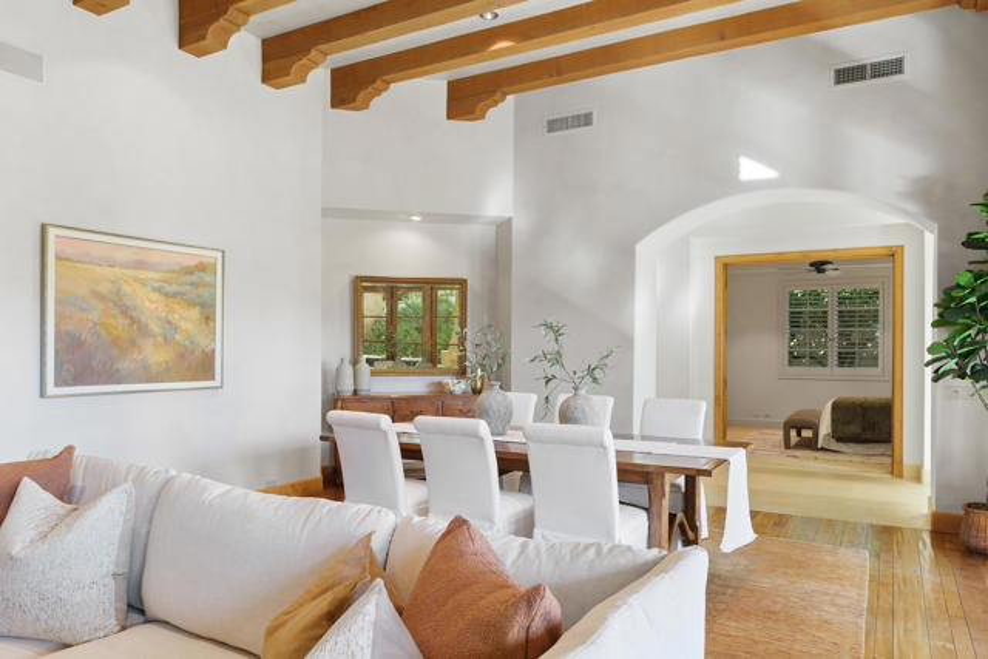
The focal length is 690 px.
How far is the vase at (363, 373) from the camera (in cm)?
706.8
